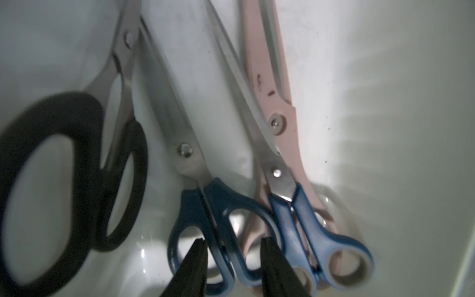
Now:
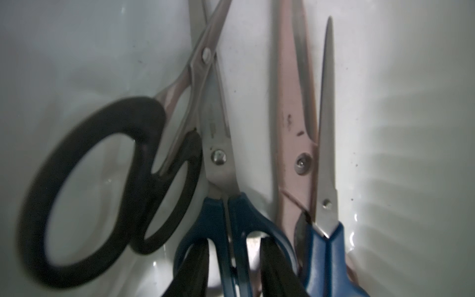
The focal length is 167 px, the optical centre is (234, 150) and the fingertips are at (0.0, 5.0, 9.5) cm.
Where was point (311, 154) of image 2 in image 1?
[284, 114]
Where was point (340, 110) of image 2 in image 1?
[311, 74]
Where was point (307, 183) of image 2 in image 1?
[285, 143]
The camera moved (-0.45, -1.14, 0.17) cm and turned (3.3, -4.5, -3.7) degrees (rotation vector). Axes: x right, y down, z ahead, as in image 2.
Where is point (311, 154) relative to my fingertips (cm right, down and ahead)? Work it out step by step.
Match in image 1: (284, 114)
Lens distortion: small, but non-square pixels can throw off triangulation
Depth by eye ≈ 8.6 cm
Right of the camera = (x − centre x) × depth / focal length = (311 − 234) × 8.6 / 167 = 4.0 cm
Down from the camera = (y − centre y) × depth / focal length = (154 − 150) × 8.6 / 167 = 0.2 cm
Offset = (right, down, depth) − fingertips = (4.0, 0.2, 8.6) − (0.0, 5.0, 9.5) = (4.0, -4.8, -0.9) cm
Would the fingertips close on that exact spot? no
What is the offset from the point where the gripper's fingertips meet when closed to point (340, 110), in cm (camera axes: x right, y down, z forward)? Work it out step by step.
Match in image 1: (311, 74)
Lens distortion: small, but non-square pixels can throw off triangulation
Depth by eye ≈ 9.3 cm
Right of the camera = (x − centre x) × depth / focal length = (340 − 234) × 9.3 / 167 = 5.9 cm
Down from the camera = (y − centre y) × depth / focal length = (110 − 150) × 9.3 / 167 = -2.2 cm
Offset = (right, down, depth) − fingertips = (5.9, -2.2, 9.3) − (0.0, 5.0, 9.5) = (5.9, -7.2, -0.2) cm
Would the fingertips close on that exact spot? no
